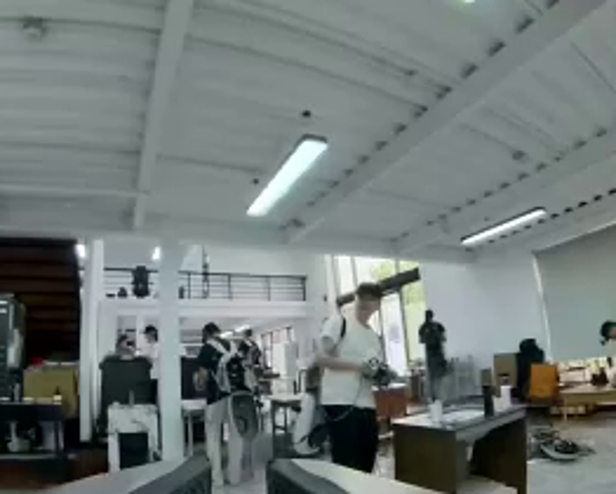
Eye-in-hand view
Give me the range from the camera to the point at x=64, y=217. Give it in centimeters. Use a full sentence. The camera sees the point at x=64, y=217 at a depth of 304 centimeters.
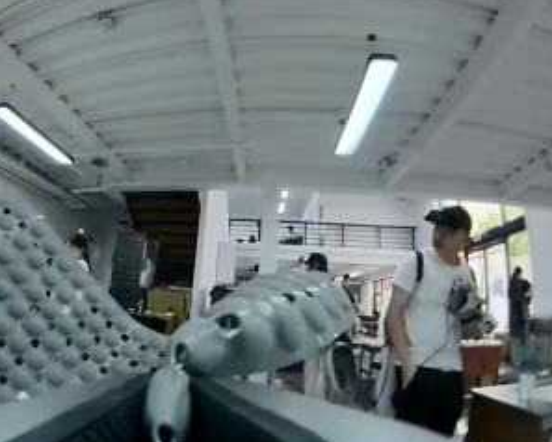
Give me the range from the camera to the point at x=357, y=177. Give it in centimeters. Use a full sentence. The camera sees the point at x=357, y=177 at a depth of 388 centimeters.
